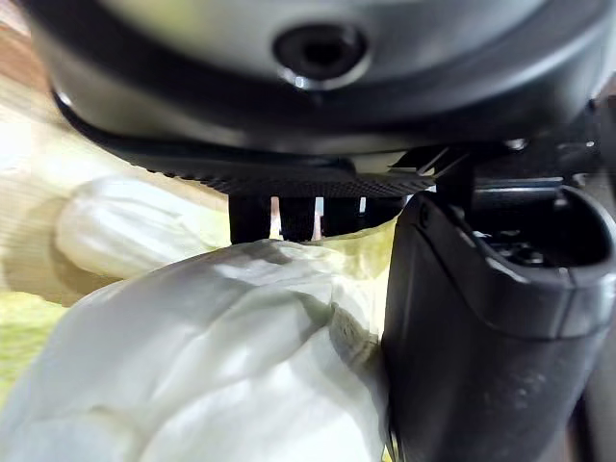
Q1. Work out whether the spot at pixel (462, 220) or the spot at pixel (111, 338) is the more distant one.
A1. the spot at pixel (111, 338)

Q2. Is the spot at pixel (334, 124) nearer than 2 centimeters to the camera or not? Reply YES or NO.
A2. NO

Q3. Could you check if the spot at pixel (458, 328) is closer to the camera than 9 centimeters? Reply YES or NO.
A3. YES

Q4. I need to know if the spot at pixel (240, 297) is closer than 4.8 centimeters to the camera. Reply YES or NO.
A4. NO

